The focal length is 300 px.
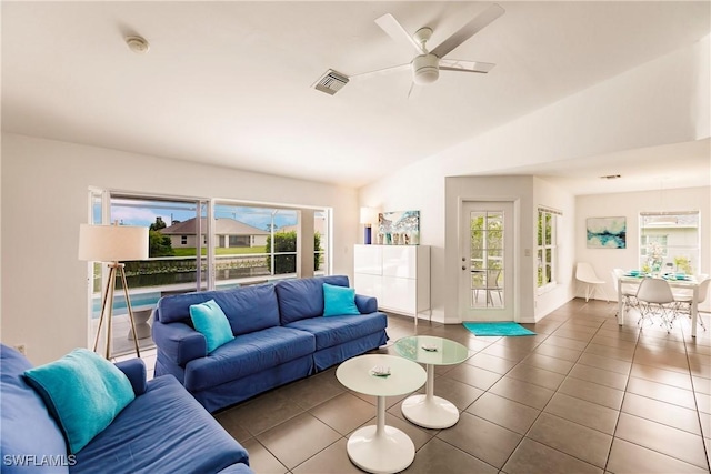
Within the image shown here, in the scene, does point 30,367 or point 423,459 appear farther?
point 423,459

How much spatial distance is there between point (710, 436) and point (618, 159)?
2.90 m

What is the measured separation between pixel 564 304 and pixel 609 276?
1344 mm

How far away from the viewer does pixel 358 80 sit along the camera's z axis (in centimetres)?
281

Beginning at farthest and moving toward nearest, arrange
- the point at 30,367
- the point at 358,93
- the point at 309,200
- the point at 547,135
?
the point at 309,200
the point at 547,135
the point at 358,93
the point at 30,367

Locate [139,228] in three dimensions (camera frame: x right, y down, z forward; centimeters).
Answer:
(-192, -8, 269)

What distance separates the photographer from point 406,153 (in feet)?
16.1

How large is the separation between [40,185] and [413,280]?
4643 mm

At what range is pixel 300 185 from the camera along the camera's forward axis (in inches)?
211

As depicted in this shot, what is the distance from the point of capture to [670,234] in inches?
232

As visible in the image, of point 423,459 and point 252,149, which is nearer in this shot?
point 423,459

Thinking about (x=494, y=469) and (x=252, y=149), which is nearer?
(x=494, y=469)

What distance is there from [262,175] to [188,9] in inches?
119

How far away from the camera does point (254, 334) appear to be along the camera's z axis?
120 inches

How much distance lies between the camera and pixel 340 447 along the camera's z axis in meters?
2.05

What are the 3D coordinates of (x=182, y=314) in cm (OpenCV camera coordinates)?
(-164, 74, 288)

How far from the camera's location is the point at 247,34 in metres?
2.09

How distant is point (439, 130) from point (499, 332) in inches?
119

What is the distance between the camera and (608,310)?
5699mm

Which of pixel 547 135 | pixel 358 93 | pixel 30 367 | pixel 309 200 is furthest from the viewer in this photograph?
pixel 309 200

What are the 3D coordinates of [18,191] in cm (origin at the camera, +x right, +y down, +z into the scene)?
(-316, -43, 284)

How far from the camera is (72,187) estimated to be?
10.2ft

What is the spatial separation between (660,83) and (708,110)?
49 cm
